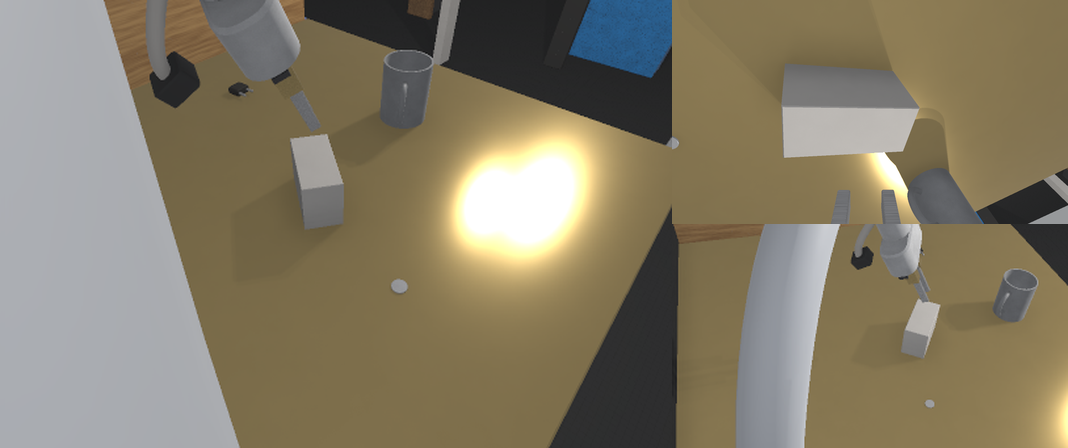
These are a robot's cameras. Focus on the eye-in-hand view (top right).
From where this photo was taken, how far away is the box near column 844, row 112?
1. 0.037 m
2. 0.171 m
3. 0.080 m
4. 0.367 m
2
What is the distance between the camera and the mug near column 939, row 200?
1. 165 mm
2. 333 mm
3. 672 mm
2
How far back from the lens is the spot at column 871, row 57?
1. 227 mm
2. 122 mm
1
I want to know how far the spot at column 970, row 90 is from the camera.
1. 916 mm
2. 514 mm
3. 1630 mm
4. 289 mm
4
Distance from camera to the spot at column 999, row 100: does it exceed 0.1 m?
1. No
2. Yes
2
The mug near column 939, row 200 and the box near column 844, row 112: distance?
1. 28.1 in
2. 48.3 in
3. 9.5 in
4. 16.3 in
3
